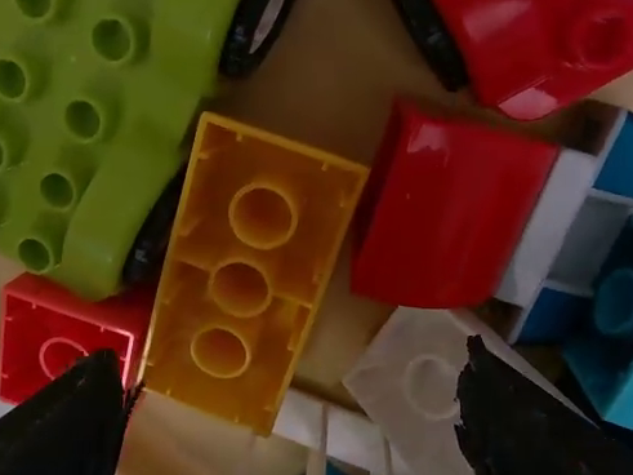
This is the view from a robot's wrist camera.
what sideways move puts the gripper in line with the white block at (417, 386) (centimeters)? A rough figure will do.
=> right 3 centimeters
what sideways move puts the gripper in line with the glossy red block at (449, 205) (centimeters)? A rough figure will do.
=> right 3 centimeters
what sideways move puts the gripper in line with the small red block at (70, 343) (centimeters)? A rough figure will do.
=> left 5 centimeters
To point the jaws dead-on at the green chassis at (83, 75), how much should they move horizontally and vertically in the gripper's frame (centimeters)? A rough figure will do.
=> left 4 centimeters, then up 5 centimeters
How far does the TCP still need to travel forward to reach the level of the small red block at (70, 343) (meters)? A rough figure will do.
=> around 0.02 meters
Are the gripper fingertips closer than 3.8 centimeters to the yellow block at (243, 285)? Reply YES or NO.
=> YES
